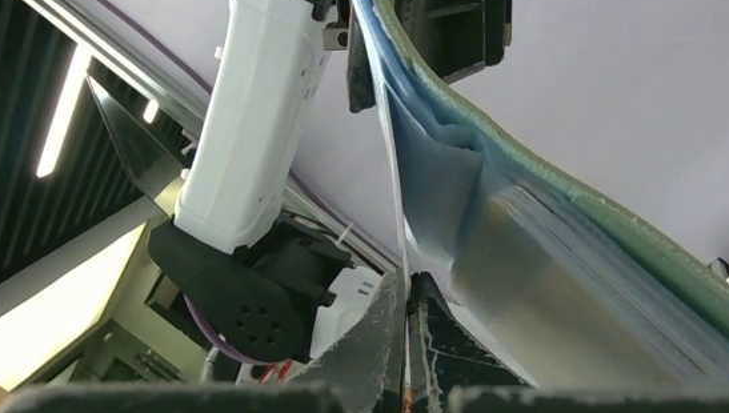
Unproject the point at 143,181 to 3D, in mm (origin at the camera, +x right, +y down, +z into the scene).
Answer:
(-314, -35, 856)

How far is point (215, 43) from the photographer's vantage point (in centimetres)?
74.4

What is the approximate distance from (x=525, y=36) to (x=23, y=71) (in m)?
2.897

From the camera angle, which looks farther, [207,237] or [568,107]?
[568,107]

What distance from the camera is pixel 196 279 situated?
401mm

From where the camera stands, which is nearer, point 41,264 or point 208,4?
point 208,4

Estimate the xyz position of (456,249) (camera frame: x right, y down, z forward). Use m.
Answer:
(0.025, 0.012, 0.154)

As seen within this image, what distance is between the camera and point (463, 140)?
0.416 ft

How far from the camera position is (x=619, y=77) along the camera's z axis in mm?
575

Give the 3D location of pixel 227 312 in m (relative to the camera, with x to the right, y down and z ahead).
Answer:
(-0.094, 0.073, 0.406)

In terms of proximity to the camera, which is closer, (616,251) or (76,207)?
(616,251)

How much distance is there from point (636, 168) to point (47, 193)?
3.858m

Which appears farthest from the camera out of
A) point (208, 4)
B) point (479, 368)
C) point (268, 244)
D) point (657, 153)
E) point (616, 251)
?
point (208, 4)

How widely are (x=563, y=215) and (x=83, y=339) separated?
565.7cm

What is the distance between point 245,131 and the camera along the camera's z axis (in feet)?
1.192

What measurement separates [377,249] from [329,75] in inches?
9.44

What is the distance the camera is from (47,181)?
11.981 feet

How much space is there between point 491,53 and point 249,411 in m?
0.211

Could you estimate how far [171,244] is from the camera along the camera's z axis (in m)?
0.396

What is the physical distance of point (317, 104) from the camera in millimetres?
722

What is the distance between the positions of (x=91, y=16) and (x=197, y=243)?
0.530 metres

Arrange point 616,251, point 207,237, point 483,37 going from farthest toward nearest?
point 207,237 > point 483,37 > point 616,251

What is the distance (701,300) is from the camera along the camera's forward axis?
0.342 ft
